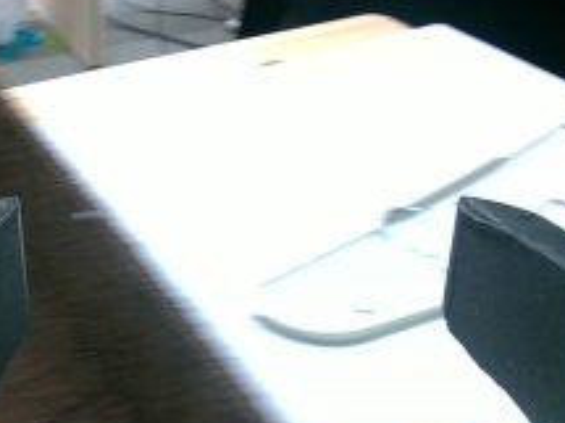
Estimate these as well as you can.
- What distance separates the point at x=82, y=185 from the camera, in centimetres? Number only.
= 20.2
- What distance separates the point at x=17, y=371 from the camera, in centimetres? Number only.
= 26.1
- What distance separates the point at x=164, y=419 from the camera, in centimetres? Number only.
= 21.6
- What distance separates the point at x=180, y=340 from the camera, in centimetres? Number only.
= 17.6
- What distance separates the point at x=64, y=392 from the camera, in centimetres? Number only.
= 26.0
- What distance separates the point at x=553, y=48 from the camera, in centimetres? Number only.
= 111.6
